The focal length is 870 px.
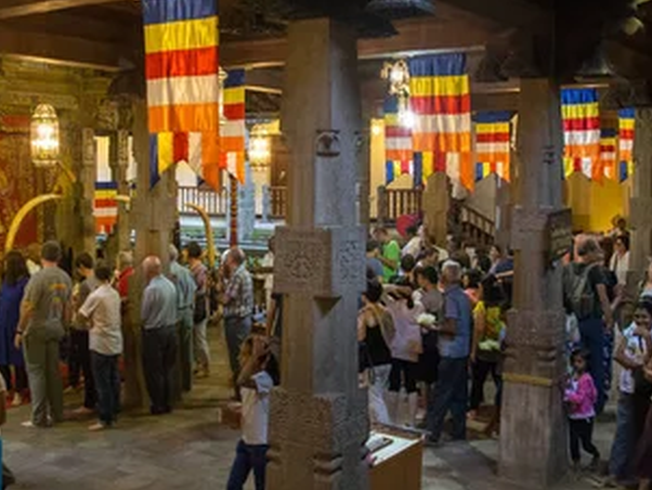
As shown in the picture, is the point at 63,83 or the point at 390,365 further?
the point at 63,83

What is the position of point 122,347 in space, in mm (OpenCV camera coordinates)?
(-2534, 1272, 10765)

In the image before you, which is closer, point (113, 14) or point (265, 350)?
point (265, 350)

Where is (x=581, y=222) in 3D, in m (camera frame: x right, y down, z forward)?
(8.92, -0.82, 30.64)

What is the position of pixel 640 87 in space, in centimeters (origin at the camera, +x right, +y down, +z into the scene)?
(467, -235, 1297)

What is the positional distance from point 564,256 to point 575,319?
1.14 meters

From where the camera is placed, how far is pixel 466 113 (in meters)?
11.4

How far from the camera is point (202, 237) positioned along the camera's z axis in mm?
27410

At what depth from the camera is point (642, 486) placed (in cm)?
839

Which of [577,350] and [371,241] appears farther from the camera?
[371,241]

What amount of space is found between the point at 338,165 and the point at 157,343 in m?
6.14

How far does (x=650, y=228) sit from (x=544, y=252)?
7.08 m

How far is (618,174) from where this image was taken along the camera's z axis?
22.2 meters

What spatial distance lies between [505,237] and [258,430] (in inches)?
619

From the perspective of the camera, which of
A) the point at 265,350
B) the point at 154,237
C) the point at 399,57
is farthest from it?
the point at 399,57

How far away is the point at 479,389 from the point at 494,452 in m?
1.37

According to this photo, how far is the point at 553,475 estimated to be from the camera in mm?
8928

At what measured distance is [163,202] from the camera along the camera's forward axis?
10.9m

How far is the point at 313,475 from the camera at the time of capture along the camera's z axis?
5.57m

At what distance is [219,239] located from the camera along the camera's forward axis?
26731 millimetres

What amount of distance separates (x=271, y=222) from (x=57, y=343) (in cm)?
1870

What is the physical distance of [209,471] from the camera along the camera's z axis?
30.1ft

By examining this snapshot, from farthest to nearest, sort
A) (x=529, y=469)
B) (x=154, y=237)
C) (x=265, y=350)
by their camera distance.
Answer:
(x=154, y=237)
(x=529, y=469)
(x=265, y=350)
